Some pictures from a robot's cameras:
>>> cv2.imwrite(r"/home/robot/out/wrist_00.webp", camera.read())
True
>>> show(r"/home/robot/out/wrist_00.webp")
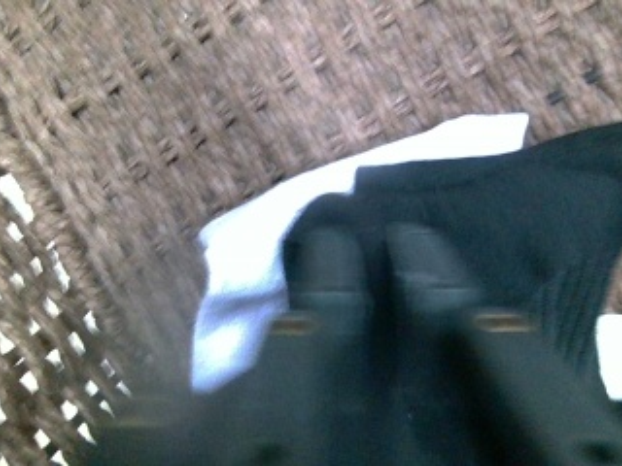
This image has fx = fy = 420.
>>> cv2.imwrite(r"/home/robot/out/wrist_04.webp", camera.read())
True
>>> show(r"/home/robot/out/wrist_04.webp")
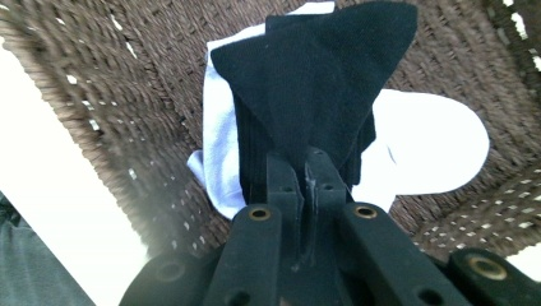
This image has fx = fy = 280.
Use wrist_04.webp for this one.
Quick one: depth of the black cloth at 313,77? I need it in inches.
6.0
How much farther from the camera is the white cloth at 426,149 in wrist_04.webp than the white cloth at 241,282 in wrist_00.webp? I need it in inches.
4.3
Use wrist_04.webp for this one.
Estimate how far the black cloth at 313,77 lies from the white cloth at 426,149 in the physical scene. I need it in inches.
4.8
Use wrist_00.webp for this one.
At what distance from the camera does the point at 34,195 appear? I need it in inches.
5.4
